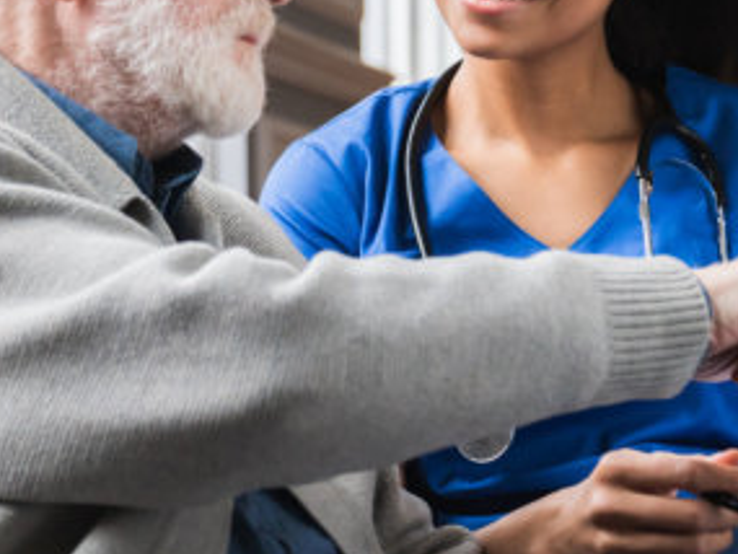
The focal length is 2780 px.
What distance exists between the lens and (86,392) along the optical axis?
1.16m

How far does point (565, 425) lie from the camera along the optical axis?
1.65m

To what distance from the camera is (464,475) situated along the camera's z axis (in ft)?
5.50

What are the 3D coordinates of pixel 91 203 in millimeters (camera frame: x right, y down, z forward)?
(-127, -34, 1262)

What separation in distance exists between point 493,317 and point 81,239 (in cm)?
18

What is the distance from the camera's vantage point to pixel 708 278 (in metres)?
1.34

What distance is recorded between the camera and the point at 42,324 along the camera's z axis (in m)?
1.17

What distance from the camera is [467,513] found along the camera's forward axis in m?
1.67

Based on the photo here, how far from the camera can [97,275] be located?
3.90 feet

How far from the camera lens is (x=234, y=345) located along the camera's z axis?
45.6 inches

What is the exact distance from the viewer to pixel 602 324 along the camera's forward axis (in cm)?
123

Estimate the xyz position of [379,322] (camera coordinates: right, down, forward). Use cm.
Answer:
(0, 2, 118)

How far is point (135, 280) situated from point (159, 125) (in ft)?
0.86

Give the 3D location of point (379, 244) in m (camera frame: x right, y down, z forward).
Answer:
(0.01, -0.02, 1.73)
